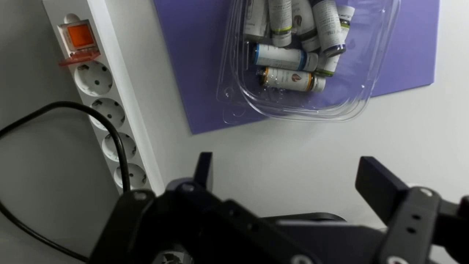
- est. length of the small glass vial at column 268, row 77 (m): 0.08
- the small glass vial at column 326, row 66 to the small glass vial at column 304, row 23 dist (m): 0.06
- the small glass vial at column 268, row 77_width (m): 0.02
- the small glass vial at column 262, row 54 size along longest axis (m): 0.08
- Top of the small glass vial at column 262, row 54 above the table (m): 0.03
